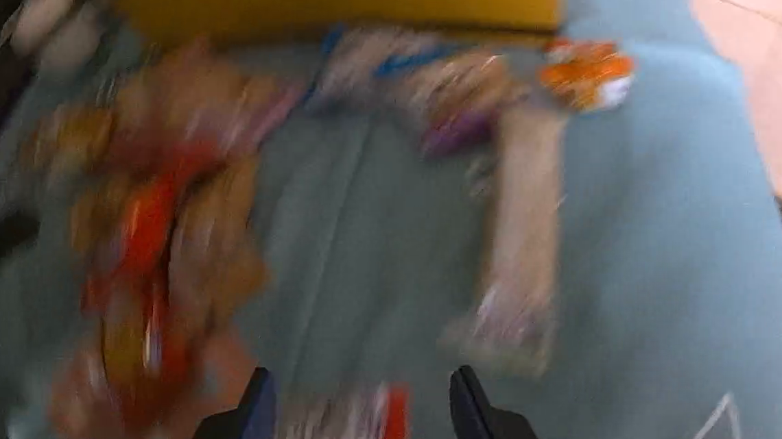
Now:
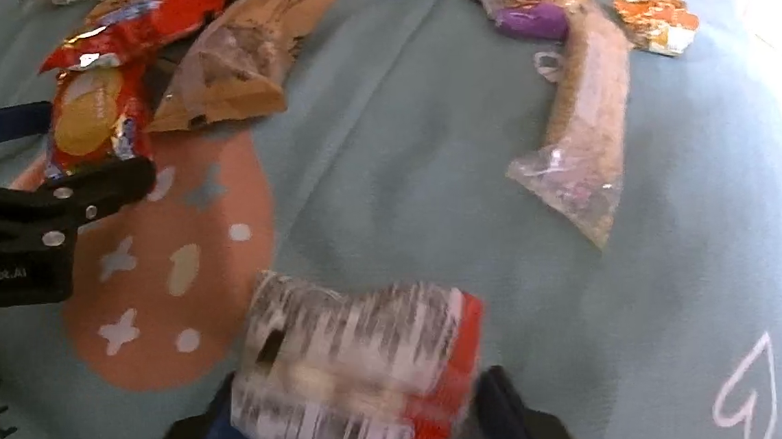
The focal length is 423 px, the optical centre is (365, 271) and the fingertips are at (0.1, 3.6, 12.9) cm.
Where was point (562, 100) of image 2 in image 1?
[489, 238]
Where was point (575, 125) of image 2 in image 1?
[500, 271]
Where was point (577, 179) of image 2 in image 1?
[508, 321]
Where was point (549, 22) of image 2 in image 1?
[472, 134]
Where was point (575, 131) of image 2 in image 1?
[500, 276]
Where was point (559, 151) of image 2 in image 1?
[488, 300]
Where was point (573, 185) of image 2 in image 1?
[505, 328]
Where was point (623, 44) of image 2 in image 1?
[552, 130]
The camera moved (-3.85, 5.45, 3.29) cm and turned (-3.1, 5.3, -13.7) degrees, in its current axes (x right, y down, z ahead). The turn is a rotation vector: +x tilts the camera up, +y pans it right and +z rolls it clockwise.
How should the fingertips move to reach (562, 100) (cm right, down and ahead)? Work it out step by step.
In image 1: (489, 238)
Lens distortion: too large to triangulate
Depth ≈ 13.8 cm
Right of the camera ≈ 7.5 cm
Down from the camera ≈ -6.5 cm
From the fingertips = (right, down, depth) - fingertips = (7.5, -6.5, 13.8) - (0.1, 3.6, 12.9) = (7.4, -10.1, 0.9) cm
Between the fingers? no
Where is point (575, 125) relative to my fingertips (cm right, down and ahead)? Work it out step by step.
In image 1: (500, 271)
Lens distortion: too large to triangulate
Depth ≈ 12.7 cm
Right of the camera ≈ 7.3 cm
Down from the camera ≈ -5.0 cm
From the fingertips = (right, down, depth) - fingertips = (7.3, -5.0, 12.7) - (0.1, 3.6, 12.9) = (7.2, -8.6, -0.2) cm
Between the fingers? no
